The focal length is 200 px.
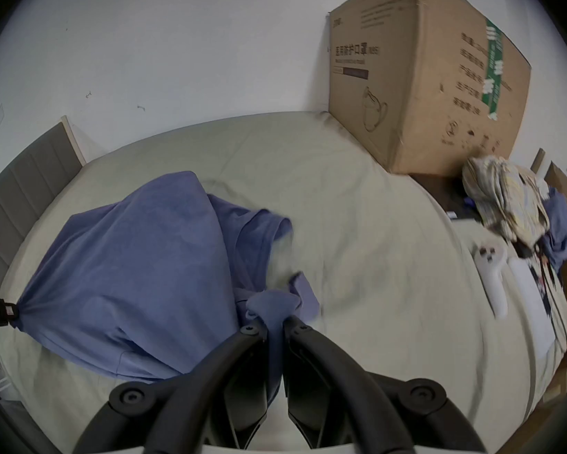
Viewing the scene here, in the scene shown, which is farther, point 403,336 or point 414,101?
point 414,101

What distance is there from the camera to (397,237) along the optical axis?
27.3cm

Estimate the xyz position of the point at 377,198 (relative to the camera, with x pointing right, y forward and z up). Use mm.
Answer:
(175, 340, 54)

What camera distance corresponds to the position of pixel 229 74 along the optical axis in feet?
2.24

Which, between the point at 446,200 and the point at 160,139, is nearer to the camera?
the point at 446,200

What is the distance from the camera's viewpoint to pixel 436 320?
0.18 meters

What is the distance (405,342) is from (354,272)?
0.355 feet

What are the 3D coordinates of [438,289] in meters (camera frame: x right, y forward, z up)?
(0.211, 0.204, -0.083)

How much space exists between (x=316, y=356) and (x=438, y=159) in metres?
0.54

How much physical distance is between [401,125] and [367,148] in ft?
0.55

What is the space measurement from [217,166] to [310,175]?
22.9 centimetres

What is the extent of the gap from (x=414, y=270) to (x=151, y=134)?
119.2 cm

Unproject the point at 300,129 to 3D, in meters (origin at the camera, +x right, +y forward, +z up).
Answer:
(0.057, 0.609, 0.326)

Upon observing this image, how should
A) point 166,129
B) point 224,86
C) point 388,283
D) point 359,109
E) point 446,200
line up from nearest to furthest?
point 388,283 → point 446,200 → point 359,109 → point 224,86 → point 166,129

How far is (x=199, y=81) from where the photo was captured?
68.1cm

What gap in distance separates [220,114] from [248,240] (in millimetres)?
826

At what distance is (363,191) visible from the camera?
0.35 meters

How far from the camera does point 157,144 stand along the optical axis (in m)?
0.66

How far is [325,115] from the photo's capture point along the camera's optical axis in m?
0.76

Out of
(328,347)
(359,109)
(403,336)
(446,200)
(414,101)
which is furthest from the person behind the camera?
(359,109)

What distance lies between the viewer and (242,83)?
28.38 inches

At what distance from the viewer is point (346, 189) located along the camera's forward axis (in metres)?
0.36
